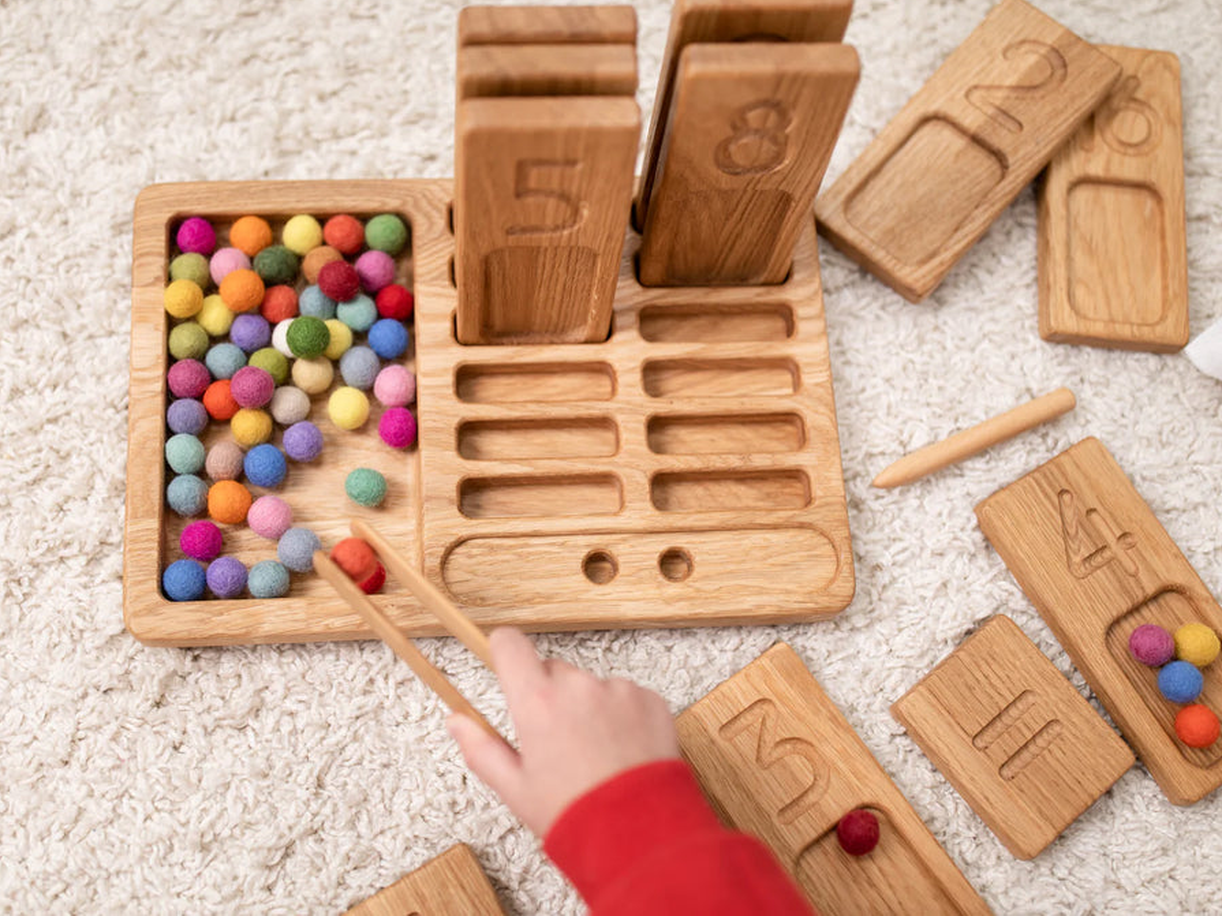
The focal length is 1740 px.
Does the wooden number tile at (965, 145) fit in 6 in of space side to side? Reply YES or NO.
YES
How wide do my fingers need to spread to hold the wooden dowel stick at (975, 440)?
0.5 in
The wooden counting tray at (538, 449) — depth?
31.6 in
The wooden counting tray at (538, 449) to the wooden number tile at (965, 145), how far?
10.1 in
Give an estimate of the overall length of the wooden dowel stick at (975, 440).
4.1 in
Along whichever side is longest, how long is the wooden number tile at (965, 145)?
5.9 in
